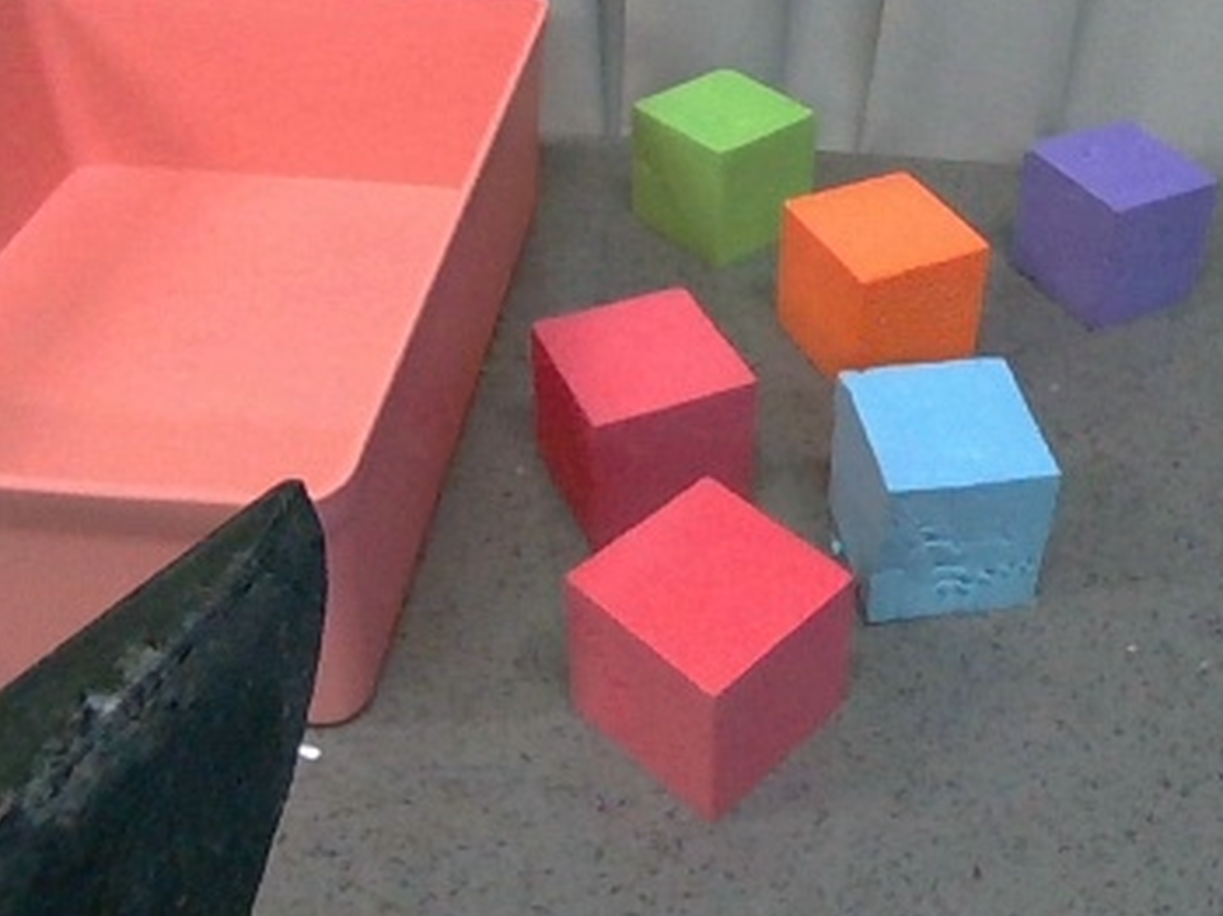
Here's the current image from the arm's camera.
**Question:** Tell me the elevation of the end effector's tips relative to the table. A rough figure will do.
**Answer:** roughly 276 mm

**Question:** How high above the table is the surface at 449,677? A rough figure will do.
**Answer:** roughly 0 mm

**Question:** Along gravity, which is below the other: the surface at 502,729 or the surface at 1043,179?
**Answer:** the surface at 502,729

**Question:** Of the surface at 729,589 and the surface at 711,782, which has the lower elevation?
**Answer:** the surface at 711,782

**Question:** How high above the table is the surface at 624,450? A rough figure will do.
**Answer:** roughly 47 mm

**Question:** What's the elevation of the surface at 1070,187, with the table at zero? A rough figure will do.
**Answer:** roughly 59 mm

